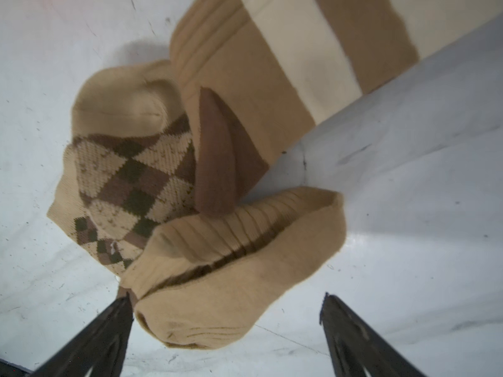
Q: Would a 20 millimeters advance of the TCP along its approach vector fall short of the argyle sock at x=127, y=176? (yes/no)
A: yes
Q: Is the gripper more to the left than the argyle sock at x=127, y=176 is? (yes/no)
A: no
